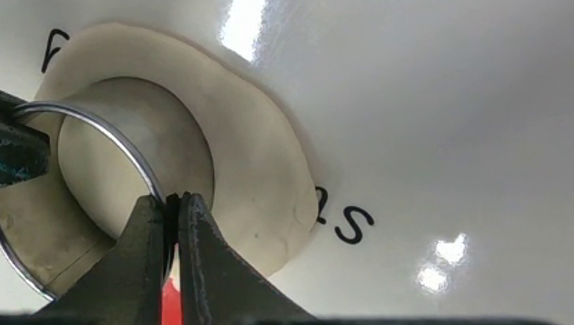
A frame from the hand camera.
How far is the surface at (4, 22) to the surface at (260, 267)?
A) 7 centimeters
B) 11 centimeters
Answer: B) 11 centimeters
What's the camera depth reading for the surface at (71, 212)?
A) 17 centimeters
B) 6 centimeters
C) 8 centimeters
D) 12 centimeters
Answer: A) 17 centimeters
Estimate depth: the surface at (558, 49).
A) 7 centimeters
B) 13 centimeters
C) 21 centimeters
D) 36 centimeters
Answer: B) 13 centimeters
Range to the surface at (174, 86)?
A) 8 centimeters
B) 16 centimeters
C) 29 centimeters
Answer: B) 16 centimeters
Would the surface at (4, 22) be more than 36 centimeters from the camera in this shot?
A) Yes
B) No
Answer: B) No
what depth is the surface at (204, 114) at
A) 24 centimeters
B) 16 centimeters
Answer: B) 16 centimeters
